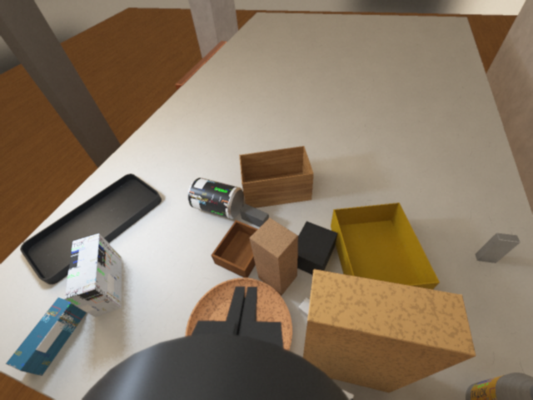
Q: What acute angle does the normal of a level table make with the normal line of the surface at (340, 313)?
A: 0 deg
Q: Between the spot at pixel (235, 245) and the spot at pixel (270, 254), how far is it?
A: 19 cm
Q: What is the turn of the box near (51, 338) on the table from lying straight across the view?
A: 72 deg
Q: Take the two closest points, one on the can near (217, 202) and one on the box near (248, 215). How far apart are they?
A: 1 cm
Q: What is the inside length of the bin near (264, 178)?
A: 15 cm
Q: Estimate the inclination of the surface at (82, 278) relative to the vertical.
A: 90 deg
